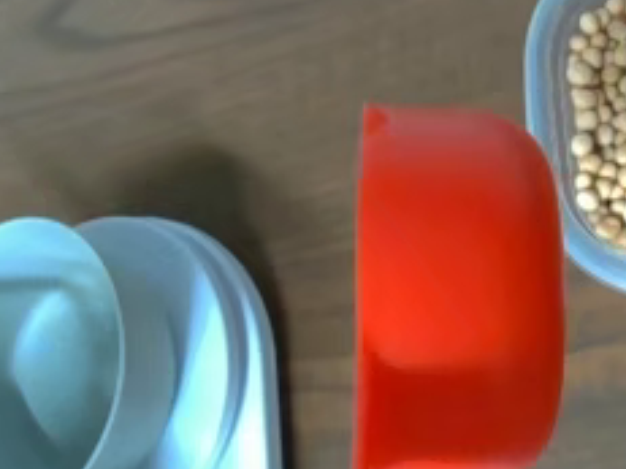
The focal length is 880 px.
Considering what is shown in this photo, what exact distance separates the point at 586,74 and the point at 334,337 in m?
0.15

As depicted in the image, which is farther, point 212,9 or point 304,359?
point 212,9

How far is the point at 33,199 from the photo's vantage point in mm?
486

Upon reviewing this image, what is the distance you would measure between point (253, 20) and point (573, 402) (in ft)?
0.78

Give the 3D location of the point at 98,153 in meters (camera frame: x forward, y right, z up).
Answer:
(0.468, -0.110, 0.041)

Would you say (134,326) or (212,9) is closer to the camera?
(134,326)

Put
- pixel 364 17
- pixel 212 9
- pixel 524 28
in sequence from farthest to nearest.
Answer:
pixel 212 9 > pixel 364 17 > pixel 524 28

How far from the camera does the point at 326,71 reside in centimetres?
40.6

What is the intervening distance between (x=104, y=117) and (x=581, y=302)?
0.27 m

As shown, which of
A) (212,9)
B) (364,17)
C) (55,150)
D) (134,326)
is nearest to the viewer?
(134,326)

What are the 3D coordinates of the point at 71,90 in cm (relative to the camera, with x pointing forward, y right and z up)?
(49.0, -12.9, 7.7)

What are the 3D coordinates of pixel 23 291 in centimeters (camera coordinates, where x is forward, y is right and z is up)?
(39.0, -12.6, -2.5)

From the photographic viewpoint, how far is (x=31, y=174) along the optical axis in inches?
19.36

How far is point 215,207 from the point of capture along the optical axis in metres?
0.42

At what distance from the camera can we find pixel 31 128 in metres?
0.50

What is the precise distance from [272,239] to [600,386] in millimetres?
159

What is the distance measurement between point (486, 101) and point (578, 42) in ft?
0.28

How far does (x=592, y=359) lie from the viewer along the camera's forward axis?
31.3cm

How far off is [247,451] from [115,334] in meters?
0.08

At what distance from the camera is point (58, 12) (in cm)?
51.0

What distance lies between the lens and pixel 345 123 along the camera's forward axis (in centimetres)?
39.3

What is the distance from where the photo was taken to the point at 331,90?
1.318 feet

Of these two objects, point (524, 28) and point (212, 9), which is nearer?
point (524, 28)
